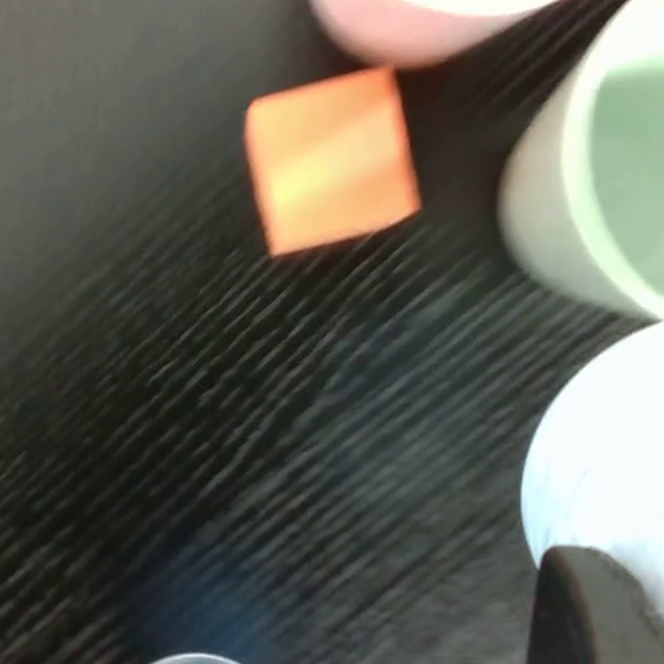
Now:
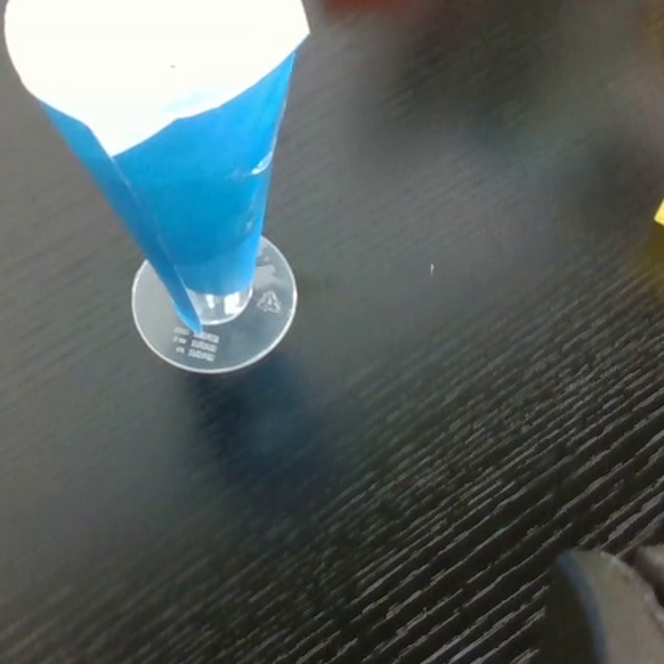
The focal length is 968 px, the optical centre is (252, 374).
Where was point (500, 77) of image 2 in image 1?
[480, 400]
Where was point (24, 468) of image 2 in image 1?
out of view
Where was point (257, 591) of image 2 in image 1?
out of view
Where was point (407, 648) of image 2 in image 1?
out of view
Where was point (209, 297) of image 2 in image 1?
out of view
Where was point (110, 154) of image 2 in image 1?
out of view
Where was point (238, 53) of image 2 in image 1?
out of view
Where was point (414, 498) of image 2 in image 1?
out of view
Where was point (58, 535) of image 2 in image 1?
out of view
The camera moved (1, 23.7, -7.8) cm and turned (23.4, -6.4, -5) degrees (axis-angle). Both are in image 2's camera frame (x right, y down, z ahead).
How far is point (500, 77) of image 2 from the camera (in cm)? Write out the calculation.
Match in image 1: (480, 400)
Lens distortion: small
Without the rotation = (480, 400) rotated by (-23.4, 6.4, 5) degrees = (609, 862)
Shift in y = 862 - 77 = 785 px
Pixels from centre = 862 - 374 = 488 px
Depth = (focal length * move down - pixels from centre * move ahead) / shift = (968 * 23.7 - 488 * (-7.8)) / 785 = (22941.6 - (-3806.4)) / 785 = 26748 / 785 = 34.1 cm
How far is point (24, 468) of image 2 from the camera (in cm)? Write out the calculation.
Match in image 1: out of view, so can't triangulate
Depth ≈ 29.1 cm
